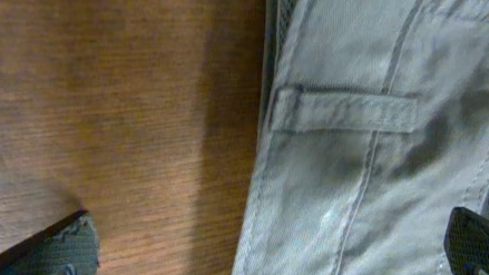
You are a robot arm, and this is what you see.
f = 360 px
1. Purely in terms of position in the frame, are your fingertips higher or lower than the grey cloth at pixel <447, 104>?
The fingertips are lower in the frame.
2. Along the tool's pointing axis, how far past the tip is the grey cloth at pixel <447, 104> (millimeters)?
49 millimeters forward.
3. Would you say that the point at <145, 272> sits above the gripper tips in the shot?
No.
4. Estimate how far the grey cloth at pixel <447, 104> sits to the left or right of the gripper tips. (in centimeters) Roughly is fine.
Just about 6 centimeters right.
